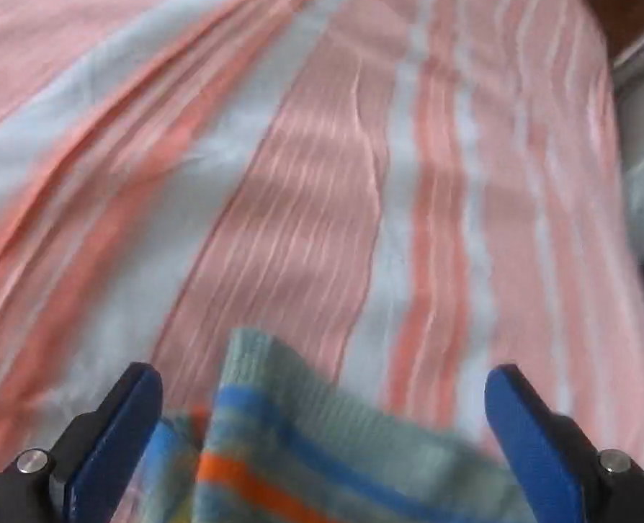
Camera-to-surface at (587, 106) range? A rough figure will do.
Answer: 1041 mm.
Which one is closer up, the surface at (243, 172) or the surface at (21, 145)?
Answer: The surface at (21, 145).
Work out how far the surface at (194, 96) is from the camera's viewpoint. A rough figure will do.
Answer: 211 mm.
